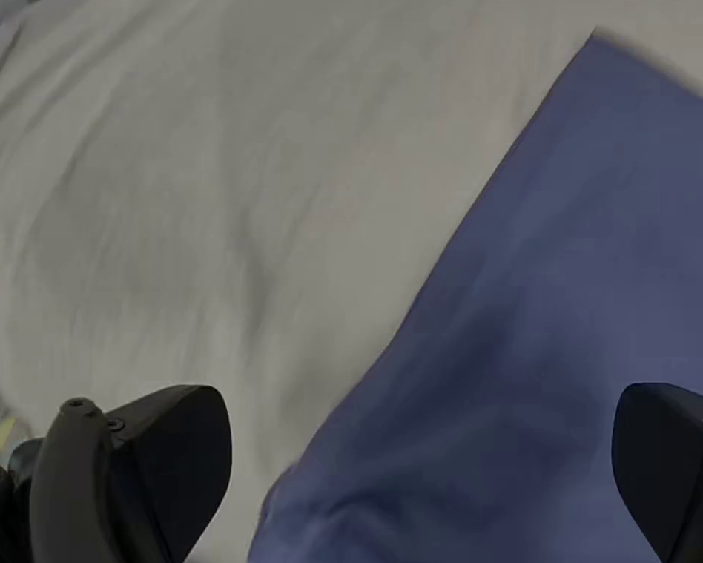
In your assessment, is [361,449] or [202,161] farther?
[202,161]

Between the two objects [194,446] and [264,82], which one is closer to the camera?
[194,446]

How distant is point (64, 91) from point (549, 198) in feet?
1.596

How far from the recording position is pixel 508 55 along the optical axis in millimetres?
356

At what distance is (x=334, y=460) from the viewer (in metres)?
0.191

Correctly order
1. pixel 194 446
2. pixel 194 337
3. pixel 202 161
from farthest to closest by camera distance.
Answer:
pixel 202 161
pixel 194 337
pixel 194 446

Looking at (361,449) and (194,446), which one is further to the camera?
(361,449)

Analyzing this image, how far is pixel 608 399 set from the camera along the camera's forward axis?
18.9 centimetres

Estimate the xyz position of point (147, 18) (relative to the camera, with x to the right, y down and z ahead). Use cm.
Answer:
(-28.1, -31.8, 43.5)

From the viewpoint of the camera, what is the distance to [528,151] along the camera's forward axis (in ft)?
0.938

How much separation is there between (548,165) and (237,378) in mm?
253

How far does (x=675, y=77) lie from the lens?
1.116ft

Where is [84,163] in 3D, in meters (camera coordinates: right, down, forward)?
(-0.228, -0.085, 0.304)

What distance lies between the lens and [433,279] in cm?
24.0

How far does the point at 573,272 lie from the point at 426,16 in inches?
13.44

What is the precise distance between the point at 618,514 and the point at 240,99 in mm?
394

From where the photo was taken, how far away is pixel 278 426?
20.6 centimetres

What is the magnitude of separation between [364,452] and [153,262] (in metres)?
0.170

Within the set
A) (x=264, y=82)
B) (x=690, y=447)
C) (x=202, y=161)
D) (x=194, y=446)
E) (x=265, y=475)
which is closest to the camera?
(x=690, y=447)

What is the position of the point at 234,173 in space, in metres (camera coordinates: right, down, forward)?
(-0.085, -0.074, 0.289)

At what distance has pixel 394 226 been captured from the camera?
26.1cm

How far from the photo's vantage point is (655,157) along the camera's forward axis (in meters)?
0.275

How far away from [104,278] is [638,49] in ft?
1.938
